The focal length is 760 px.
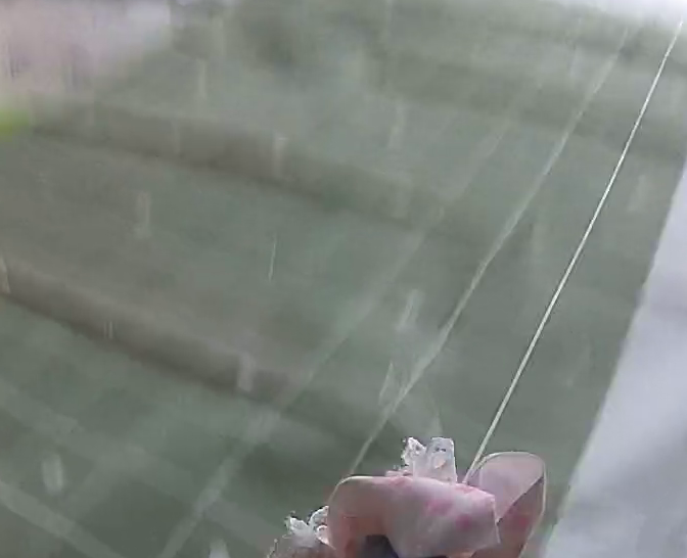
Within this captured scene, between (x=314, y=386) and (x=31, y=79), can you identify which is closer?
(x=314, y=386)

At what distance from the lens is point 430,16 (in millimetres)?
820

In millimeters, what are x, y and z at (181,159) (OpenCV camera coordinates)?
(-126, -94, 584)

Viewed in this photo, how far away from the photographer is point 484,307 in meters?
0.45

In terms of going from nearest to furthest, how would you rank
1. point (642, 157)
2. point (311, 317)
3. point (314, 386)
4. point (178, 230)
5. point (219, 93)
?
point (314, 386) < point (311, 317) < point (178, 230) < point (642, 157) < point (219, 93)

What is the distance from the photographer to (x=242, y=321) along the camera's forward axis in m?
0.44

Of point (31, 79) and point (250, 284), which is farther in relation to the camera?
point (31, 79)

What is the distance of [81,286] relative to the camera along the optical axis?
1.538 ft

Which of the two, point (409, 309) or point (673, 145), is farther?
point (673, 145)

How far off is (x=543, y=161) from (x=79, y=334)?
0.36 metres

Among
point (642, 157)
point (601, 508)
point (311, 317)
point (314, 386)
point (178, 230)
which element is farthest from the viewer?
point (642, 157)

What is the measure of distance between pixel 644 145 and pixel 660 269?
0.17 meters

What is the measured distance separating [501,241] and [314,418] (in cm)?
19.2

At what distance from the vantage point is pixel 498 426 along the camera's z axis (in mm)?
376

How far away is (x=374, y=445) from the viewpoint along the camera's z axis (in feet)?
1.20

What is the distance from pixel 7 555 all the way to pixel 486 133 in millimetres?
470

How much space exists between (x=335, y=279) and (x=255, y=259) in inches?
2.18

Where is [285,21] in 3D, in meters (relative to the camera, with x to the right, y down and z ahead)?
(-0.066, -0.286, 0.812)

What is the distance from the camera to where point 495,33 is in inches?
30.85

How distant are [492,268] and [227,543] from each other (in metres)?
0.24

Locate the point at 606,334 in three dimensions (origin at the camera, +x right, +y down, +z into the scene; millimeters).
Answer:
(154, 31, 427)

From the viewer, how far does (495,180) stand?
21.89 inches

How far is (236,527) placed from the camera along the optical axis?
0.33 m
